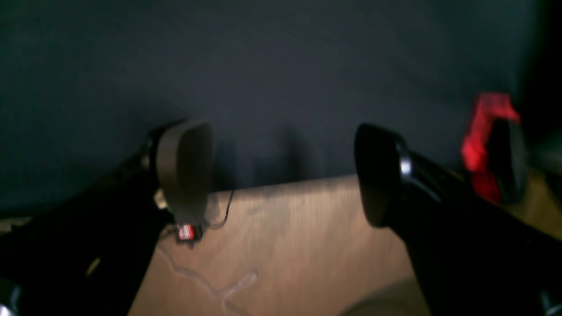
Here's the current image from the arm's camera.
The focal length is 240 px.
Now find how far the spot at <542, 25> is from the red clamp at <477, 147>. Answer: 10.9 centimetres.
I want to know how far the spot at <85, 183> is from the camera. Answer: 18.2 centimetres.
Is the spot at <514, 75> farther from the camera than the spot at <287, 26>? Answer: Yes.
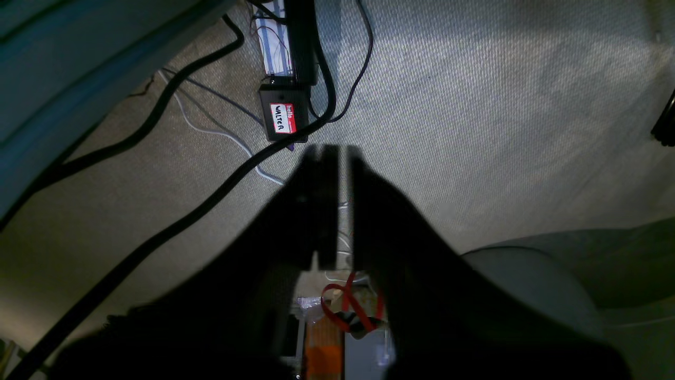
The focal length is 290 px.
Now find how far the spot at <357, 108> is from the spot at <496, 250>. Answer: 84.1 centimetres.
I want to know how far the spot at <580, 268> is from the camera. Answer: 124.8 centimetres.
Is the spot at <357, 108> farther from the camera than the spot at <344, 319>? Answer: No.
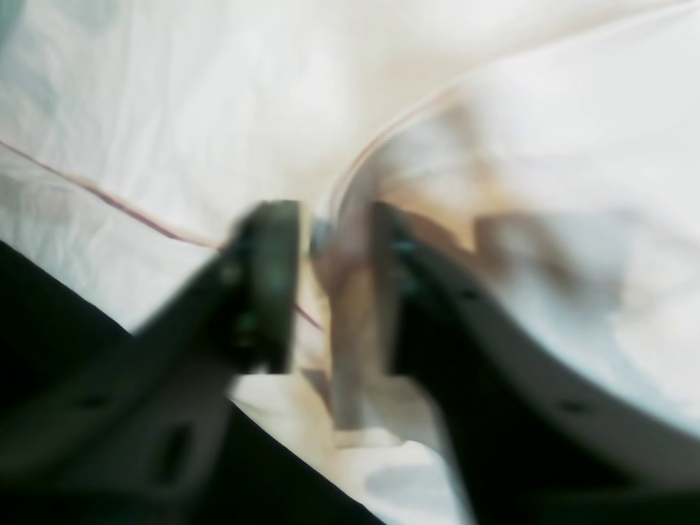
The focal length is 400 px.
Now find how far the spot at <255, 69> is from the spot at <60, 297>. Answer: 29.9 centimetres.
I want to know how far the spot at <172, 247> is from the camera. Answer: 25.7 centimetres.
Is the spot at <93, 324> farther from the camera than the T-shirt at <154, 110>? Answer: Yes.
